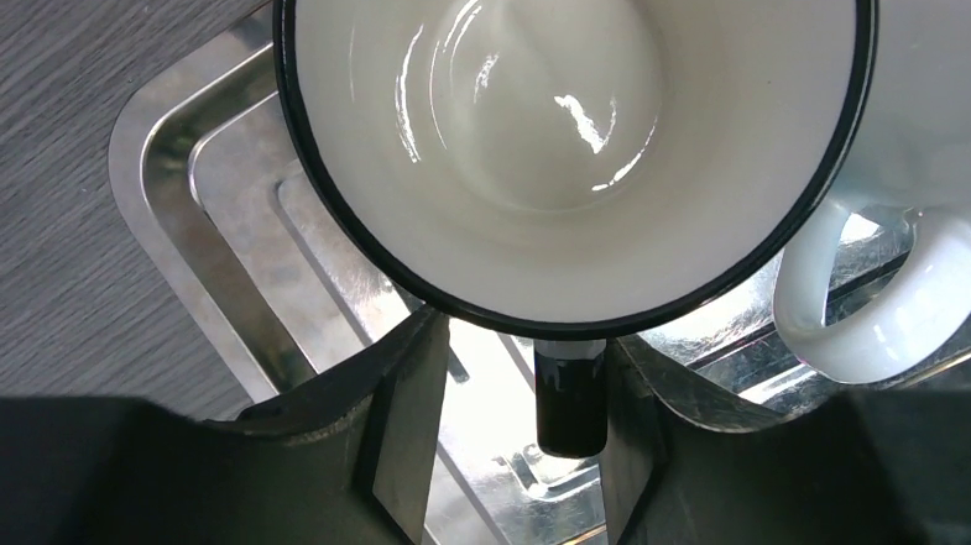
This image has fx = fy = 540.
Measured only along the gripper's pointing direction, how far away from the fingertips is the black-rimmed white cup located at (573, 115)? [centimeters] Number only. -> 3.6
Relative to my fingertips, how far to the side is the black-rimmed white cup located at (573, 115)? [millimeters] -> 15 to the right
